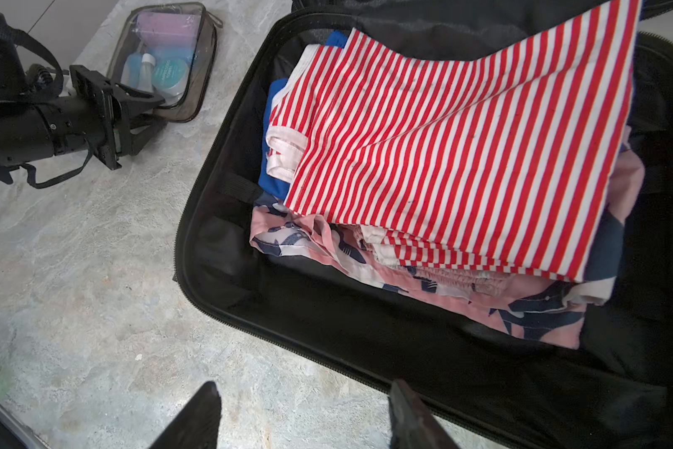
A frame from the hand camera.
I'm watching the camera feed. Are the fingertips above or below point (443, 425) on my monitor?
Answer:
Above.
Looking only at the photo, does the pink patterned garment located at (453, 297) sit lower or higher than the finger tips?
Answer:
Higher.
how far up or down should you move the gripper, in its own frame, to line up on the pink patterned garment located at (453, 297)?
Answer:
Down: 8.1 centimetres.
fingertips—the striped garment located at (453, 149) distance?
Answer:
23.5 centimetres.
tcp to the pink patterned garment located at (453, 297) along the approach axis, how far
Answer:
14.8 centimetres.
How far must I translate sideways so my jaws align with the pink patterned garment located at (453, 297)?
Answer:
Right: 14.8 centimetres.
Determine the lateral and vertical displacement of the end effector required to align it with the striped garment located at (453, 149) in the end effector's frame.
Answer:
Right: 13.8 centimetres and up: 4.0 centimetres.
